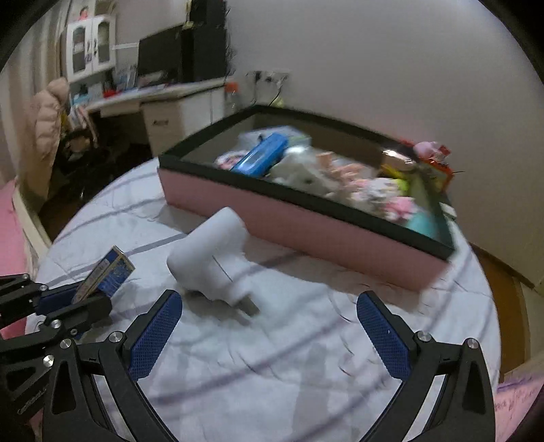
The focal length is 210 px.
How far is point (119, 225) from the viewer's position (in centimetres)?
18.0

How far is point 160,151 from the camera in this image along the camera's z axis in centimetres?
103.2

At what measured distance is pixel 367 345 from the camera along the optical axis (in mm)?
121

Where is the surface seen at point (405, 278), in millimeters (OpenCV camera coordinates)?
(116, 38, 147)

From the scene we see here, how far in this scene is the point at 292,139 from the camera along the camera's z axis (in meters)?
0.26

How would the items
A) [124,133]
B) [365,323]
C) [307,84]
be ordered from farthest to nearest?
[124,133] → [307,84] → [365,323]

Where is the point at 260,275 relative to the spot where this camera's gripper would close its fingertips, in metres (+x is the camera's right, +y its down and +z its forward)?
(-0.007, -0.004, 0.029)

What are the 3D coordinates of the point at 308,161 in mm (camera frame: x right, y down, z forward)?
(37, -67, 185)

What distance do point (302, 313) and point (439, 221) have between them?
0.15 meters

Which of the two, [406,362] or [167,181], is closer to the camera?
[406,362]

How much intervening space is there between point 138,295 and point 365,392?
6.96 inches

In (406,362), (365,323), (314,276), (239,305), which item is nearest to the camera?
(406,362)

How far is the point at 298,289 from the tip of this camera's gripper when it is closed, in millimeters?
32

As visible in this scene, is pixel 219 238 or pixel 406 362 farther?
pixel 219 238

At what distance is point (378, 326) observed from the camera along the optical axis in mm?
82

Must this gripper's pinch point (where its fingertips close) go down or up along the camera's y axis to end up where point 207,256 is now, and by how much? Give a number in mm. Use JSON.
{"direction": "up", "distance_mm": 23}

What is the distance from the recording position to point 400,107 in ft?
2.77

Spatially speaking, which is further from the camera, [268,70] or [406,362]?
[268,70]

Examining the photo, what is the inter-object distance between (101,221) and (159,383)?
0.601 feet

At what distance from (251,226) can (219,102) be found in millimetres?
1200

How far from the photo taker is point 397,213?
143 millimetres

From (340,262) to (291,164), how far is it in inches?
3.83

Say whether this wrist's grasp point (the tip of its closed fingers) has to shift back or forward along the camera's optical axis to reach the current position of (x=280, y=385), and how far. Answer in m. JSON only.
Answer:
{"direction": "back", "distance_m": 0.026}

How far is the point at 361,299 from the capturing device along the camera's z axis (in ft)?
0.34

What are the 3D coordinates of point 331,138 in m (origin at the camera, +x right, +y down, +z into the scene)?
(0.103, -0.153, 0.304)

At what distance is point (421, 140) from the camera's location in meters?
0.90

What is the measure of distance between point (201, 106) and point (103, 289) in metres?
1.11
